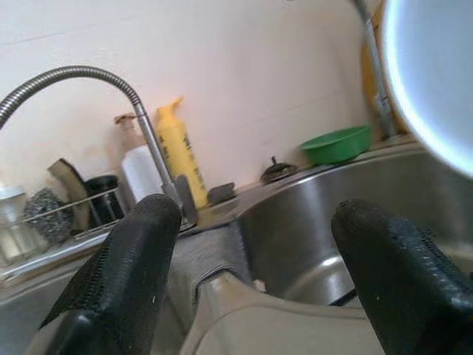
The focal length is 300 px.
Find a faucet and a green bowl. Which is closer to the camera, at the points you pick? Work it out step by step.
Faucet: at (176, 188), depth ≈ 43.0 cm
Green bowl: at (338, 146), depth ≈ 52.7 cm
Depths: 43.0 < 52.7
Answer: faucet
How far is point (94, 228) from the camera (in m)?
0.47
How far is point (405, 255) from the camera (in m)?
0.07
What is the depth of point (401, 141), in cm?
54.4
